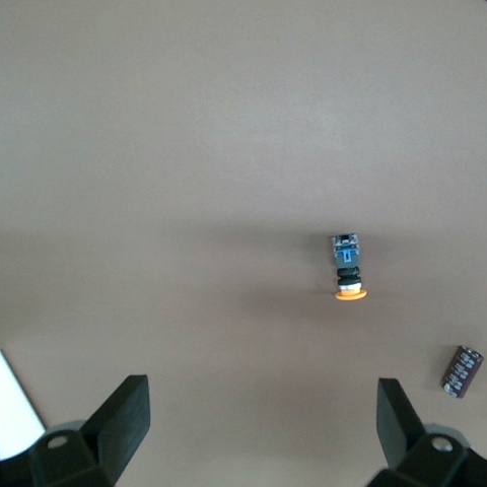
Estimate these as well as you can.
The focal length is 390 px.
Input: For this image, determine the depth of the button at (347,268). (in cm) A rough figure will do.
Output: 48cm.
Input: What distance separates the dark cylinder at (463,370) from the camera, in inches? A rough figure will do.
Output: 20in.
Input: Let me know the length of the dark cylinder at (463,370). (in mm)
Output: 67mm.
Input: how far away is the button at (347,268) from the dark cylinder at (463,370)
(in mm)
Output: 203mm.
